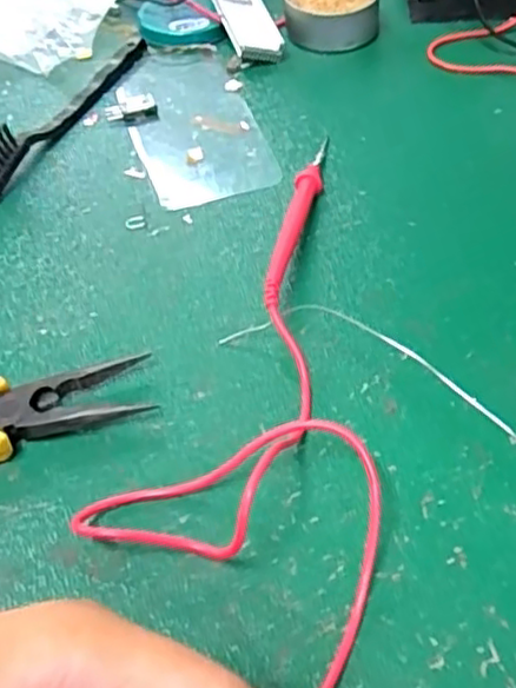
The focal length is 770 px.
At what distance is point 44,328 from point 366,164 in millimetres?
193

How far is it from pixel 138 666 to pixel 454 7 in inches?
19.21

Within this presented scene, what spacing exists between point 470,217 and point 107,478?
0.216 meters

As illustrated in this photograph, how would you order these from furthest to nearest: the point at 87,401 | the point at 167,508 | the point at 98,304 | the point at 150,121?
the point at 150,121 → the point at 98,304 → the point at 87,401 → the point at 167,508

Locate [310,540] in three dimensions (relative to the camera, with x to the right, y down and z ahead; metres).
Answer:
(0.020, 0.071, 0.291)

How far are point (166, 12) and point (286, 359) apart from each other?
0.996 ft

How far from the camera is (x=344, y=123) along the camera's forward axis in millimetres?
450

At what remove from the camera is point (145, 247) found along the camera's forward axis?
39.6cm

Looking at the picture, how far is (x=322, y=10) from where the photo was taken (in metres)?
0.491

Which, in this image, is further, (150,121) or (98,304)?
(150,121)

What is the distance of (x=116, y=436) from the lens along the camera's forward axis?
0.326m

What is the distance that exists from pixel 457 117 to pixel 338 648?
30.8 cm

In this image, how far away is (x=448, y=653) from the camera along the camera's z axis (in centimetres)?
26.0

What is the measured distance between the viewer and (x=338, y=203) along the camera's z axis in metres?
0.407

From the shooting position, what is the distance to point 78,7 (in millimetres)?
523

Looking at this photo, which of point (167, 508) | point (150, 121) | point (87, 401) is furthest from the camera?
point (150, 121)

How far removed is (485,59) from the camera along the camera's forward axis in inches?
18.99

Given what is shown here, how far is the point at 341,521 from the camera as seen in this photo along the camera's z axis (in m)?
0.293

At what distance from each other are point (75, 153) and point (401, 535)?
28.9 cm

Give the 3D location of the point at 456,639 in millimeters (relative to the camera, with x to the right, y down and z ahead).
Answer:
(68, 98, 262)

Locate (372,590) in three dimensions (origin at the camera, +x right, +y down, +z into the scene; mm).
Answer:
(41, 86, 276)

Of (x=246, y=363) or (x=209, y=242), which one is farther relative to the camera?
(x=209, y=242)

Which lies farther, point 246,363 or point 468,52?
point 468,52
